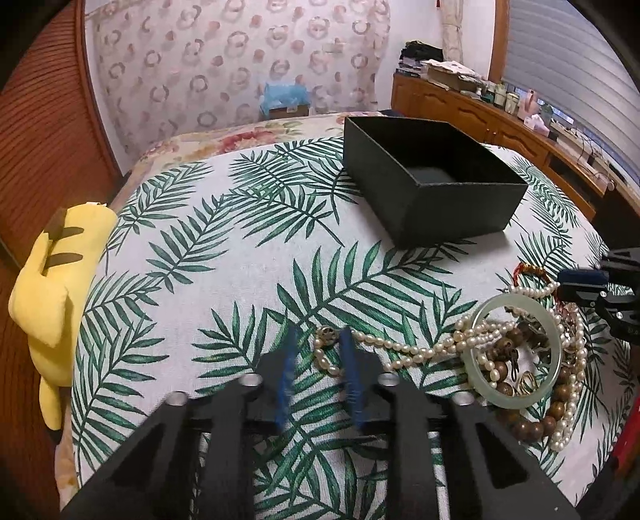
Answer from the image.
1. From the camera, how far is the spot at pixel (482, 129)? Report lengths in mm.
About 1080 millimeters.
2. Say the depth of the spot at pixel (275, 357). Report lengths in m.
Around 0.096 meters.
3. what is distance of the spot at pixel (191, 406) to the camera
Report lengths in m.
About 0.066 meters.
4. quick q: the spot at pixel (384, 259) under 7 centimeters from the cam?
no
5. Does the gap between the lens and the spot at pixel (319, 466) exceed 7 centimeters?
yes
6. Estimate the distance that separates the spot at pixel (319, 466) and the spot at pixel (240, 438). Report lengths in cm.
Approximately 6.3 centimeters.
